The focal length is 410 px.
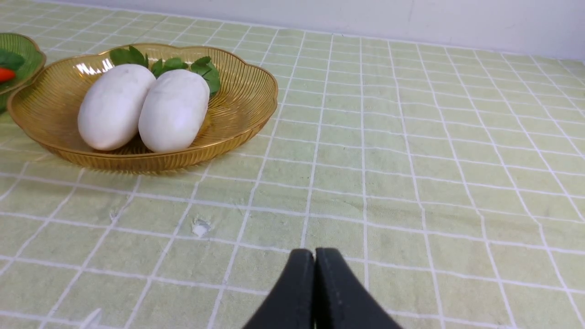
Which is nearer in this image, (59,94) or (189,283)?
(189,283)

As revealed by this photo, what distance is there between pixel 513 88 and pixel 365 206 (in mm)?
374

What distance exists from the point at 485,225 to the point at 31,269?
0.341 meters

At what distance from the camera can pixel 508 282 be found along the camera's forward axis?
0.982 ft

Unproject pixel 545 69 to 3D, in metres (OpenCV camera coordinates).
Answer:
(0.391, -0.165, 0.667)

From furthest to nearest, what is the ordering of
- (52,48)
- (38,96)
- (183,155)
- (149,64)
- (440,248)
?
1. (52,48)
2. (149,64)
3. (38,96)
4. (183,155)
5. (440,248)

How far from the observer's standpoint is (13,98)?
381 mm

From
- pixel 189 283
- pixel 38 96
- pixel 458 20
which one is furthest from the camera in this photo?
pixel 458 20

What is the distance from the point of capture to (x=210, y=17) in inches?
29.67

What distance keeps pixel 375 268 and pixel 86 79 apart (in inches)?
14.70

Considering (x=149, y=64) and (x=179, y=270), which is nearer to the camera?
(x=179, y=270)

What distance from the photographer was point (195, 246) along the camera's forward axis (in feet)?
1.001

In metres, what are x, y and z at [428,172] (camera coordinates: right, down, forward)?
(0.125, 0.000, 0.407)

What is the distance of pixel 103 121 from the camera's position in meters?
0.367

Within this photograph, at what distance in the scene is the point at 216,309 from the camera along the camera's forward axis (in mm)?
263

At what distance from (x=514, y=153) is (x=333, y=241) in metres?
0.254

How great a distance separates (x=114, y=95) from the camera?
383 mm

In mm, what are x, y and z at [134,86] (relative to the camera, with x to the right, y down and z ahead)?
(-161, -83, 402)

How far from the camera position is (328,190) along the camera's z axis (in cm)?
37.1

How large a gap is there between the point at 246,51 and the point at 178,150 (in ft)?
1.023

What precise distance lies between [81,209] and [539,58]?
2.380ft

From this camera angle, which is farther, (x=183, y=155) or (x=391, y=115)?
(x=391, y=115)

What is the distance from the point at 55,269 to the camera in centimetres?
27.9
